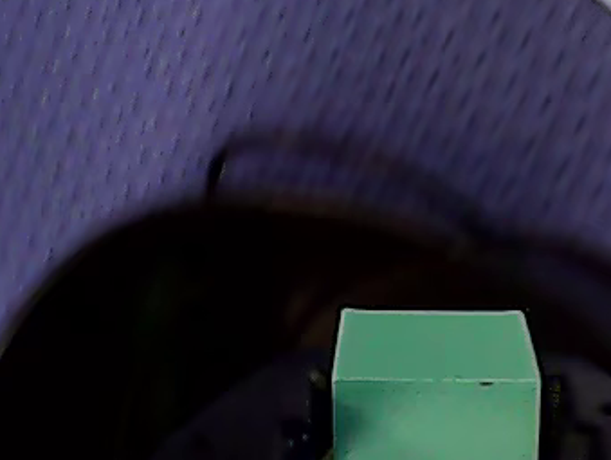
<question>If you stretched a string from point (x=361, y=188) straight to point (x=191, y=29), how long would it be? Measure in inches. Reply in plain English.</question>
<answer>The distance separating point (x=361, y=188) and point (x=191, y=29) is roughly 2.6 inches.</answer>
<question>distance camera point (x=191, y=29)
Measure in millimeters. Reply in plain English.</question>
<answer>The camera sees point (x=191, y=29) at a depth of 271 millimeters.</answer>
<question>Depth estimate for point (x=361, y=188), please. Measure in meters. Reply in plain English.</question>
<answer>The estimated depth of point (x=361, y=188) from the camera is 0.255 meters.</answer>
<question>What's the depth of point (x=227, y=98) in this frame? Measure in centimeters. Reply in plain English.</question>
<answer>The range from the camera to point (x=227, y=98) is 27.0 centimeters.</answer>
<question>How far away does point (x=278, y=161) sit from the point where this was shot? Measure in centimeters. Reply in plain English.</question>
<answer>From the viewpoint of this photo, point (x=278, y=161) is 26.6 centimeters away.</answer>
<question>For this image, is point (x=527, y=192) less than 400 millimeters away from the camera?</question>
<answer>yes</answer>
